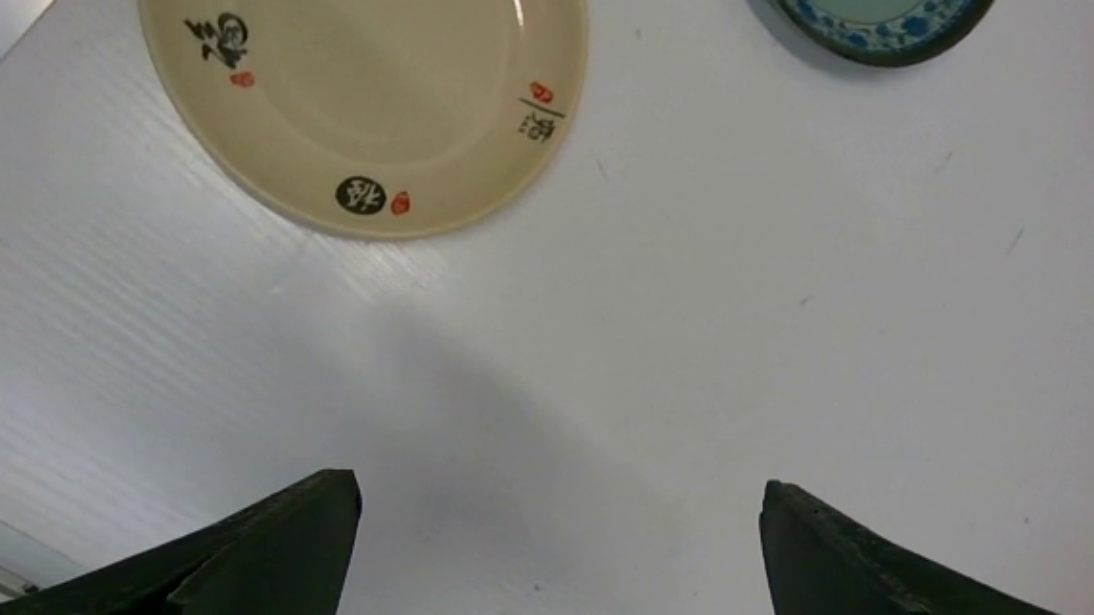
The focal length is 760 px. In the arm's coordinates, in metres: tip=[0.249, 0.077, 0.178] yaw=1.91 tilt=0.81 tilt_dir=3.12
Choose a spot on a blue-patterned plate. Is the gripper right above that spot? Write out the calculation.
Blue-patterned plate: at (884, 2)
Spot straight below the gripper: (424, 394)
Offset right in the picture ~ 0.205 m
Offset up in the picture ~ 0.174 m
Picture right, in the arm's axes = (cos(yaw), sin(yaw)) = (cos(1.91), sin(1.91)) = (-0.333, 0.943)
Picture up, in the arm's axes = (-sin(yaw), cos(yaw)) = (-0.943, -0.333)
Move = offset right * picture right + offset up * picture up = 0.205 * (-0.333, 0.943) + 0.174 * (-0.943, -0.333) = (-0.232, 0.135) m
New position = tip + move = (0.249, 0.077) + (-0.232, 0.135) = (0.017, 0.212) m
Length of the move = sqrt((-0.232)**2 + 0.135**2) = 0.268 m
Lined up (within 0.02 m)? 0.268 >= 0.02, so no
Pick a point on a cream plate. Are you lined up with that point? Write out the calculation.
Cream plate: at (382, 85)
Spot straight below the gripper: (424, 394)
Offset right in the picture ~ -0.015 m
Offset up in the picture ~ 0.116 m
Picture right, in the arm's axes = (cos(yaw), sin(yaw)) = (cos(1.91), sin(1.91)) = (-0.333, 0.943)
Picture up, in the arm's axes = (-sin(yaw), cos(yaw)) = (-0.943, -0.333)
Move = offset right * picture right + offset up * picture up = -0.015 * (-0.333, 0.943) + 0.116 * (-0.943, -0.333) = (-0.104, -0.053) m
New position = tip + move = (0.249, 0.077) + (-0.104, -0.053) = (0.145, 0.024) m
Length of the move = sqrt((-0.104)**2 + (-0.053)**2) = 0.117 m
Lined up (within 0.02 m)? 0.117 >= 0.02, so no
